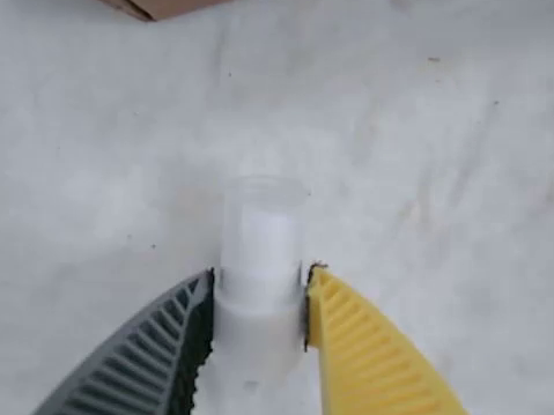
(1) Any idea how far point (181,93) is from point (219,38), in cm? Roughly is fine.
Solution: 2 cm
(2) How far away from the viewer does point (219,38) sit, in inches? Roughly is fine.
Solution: 7 in
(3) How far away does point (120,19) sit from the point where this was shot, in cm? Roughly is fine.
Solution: 18 cm
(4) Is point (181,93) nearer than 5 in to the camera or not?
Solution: no
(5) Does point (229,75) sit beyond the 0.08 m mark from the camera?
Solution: yes
